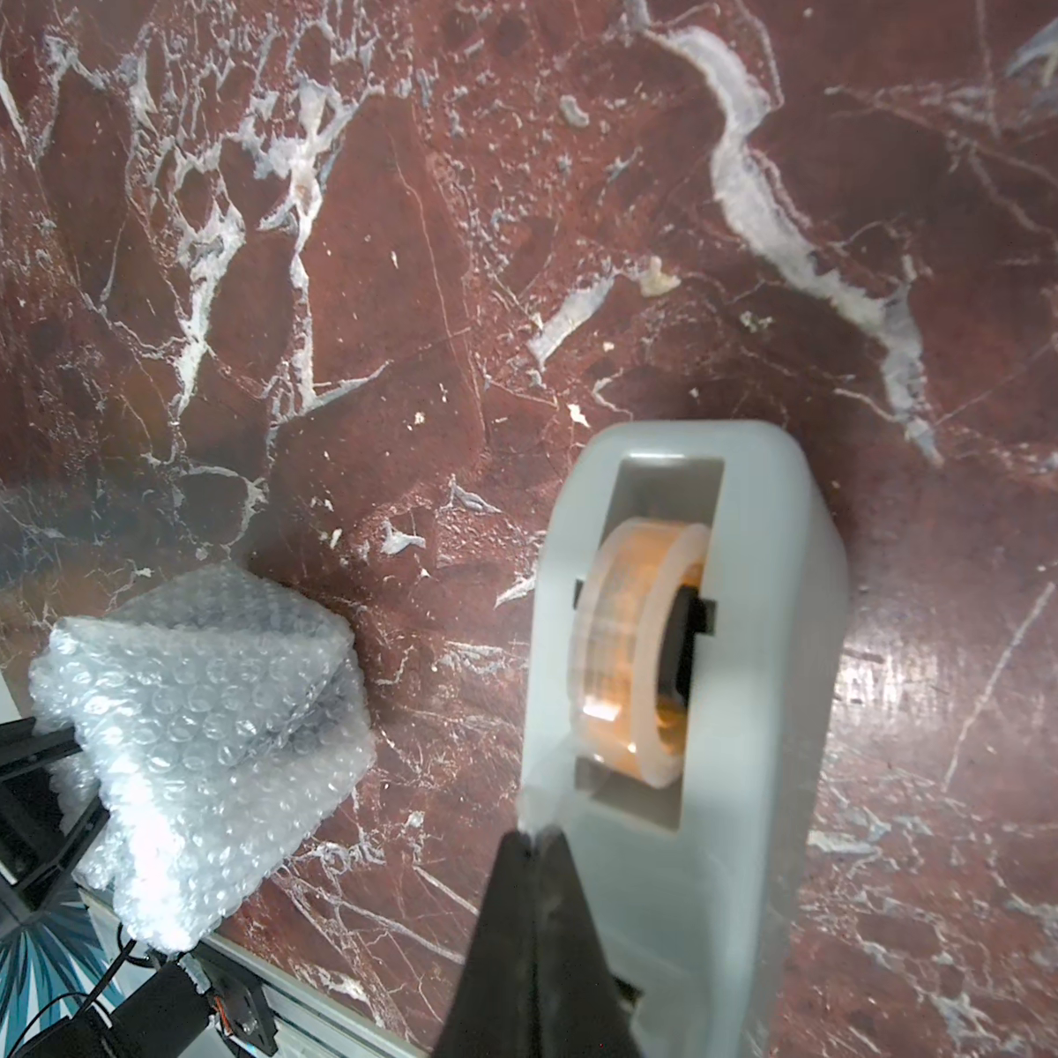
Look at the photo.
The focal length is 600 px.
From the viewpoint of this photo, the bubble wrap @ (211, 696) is 22.2 centimetres away.
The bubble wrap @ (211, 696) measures 13.7 centimetres across.
